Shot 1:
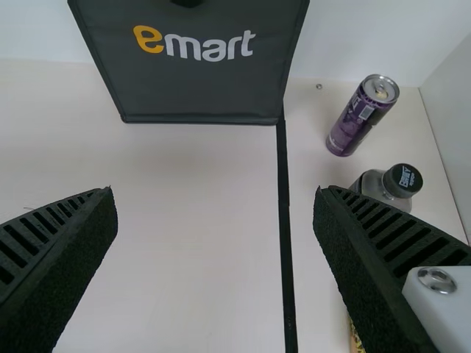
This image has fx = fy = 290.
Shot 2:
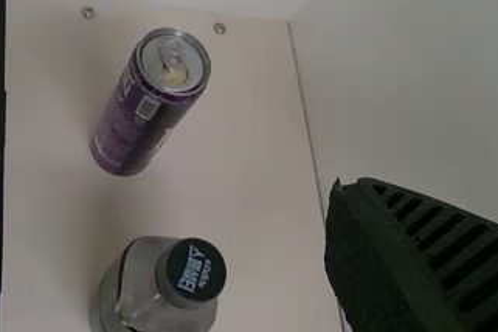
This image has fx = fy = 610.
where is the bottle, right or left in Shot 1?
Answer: right
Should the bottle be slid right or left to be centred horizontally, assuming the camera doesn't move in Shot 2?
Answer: right
